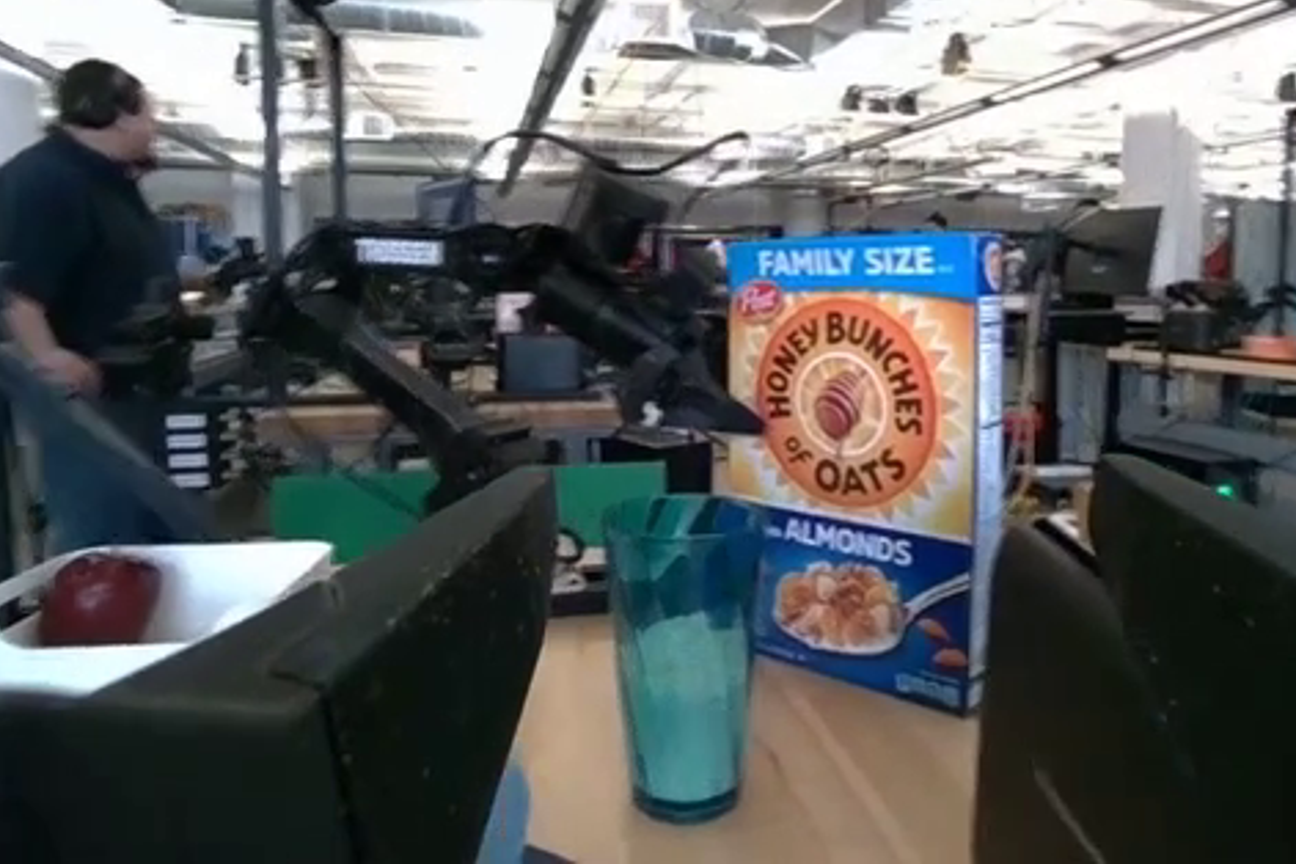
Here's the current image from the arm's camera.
<question>Guess the length of the box @ (865, 356).</question>
<answer>30.5cm.</answer>
<question>Q: distance between the red apple @ (100, 601) and the box @ (865, 356)?</question>
<answer>54.8cm.</answer>
